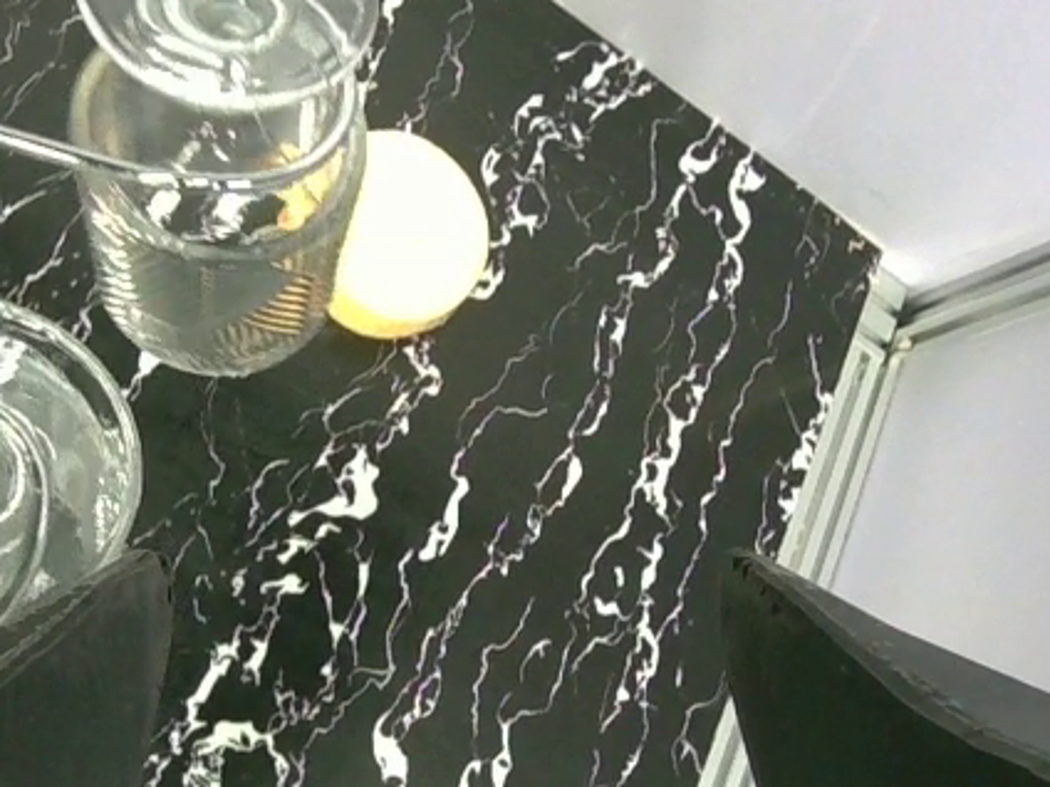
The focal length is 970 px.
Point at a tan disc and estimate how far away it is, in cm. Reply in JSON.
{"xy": [417, 241], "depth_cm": 52.2}
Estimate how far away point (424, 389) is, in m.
0.55
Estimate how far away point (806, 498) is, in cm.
63.5
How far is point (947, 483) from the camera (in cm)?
62.1
